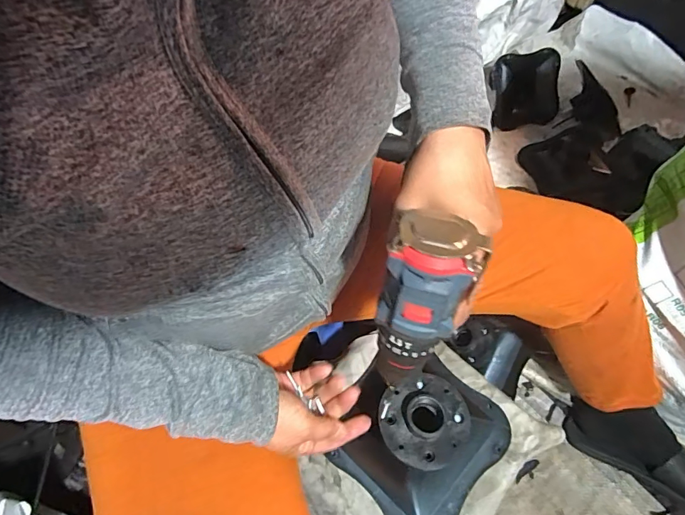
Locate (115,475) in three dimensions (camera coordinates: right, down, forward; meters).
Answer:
(-0.190, 0.182, 0.362)

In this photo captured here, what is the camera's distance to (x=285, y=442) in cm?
36.4

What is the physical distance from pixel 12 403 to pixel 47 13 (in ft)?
0.89

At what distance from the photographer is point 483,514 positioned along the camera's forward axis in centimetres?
47.8

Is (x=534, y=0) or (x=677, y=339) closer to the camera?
(x=677, y=339)

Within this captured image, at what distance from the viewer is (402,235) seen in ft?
0.90

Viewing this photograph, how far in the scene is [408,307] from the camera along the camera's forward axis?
11.38 inches

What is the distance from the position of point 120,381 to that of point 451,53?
0.34 m

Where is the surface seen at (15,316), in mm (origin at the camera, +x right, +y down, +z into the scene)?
(-233, 42, 308)

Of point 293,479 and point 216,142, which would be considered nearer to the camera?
point 216,142

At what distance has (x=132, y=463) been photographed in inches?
14.09

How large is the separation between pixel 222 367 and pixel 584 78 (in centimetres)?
119.9

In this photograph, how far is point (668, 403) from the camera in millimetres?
664

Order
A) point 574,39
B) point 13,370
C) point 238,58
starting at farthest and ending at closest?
point 574,39 > point 13,370 > point 238,58

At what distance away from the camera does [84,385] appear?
30.8 centimetres

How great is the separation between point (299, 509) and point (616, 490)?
0.60 m

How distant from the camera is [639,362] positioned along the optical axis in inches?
23.53

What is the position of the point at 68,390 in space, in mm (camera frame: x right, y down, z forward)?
(-192, 93, 303)

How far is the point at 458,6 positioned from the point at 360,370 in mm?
406

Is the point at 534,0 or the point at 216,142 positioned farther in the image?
the point at 534,0

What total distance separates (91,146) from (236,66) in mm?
72

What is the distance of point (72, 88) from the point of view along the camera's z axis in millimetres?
144

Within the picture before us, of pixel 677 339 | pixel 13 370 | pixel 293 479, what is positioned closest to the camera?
pixel 13 370
